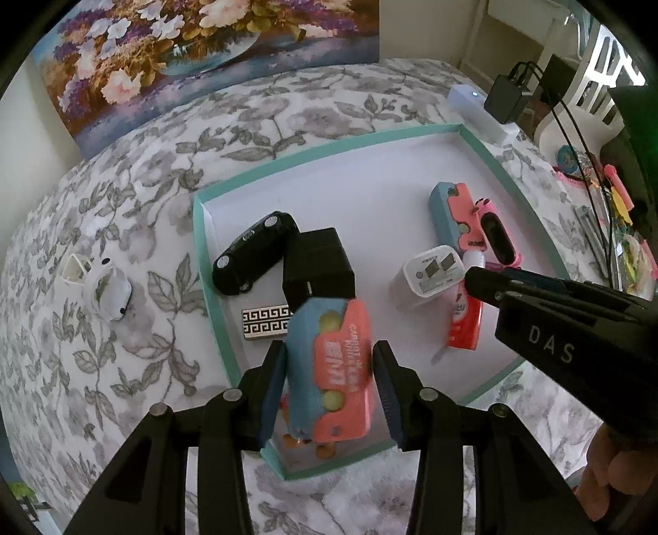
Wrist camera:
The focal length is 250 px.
### Give me the depth of the black toy car at [259, 247]. Answer in a sentence.
From the look of it, the black toy car at [259, 247] is 16.9 centimetres from the camera.

### What is the length of the black toy car at [259, 247] at its widest or tallest, whichever is longer? Answer in a sentence.
Physically, the black toy car at [259, 247] is about 7.5 centimetres in length.

### Estimate the camera's range to the teal-rimmed white tray. Answer in a sentence.
In this image, the depth of the teal-rimmed white tray is roughly 21.6 centimetres.

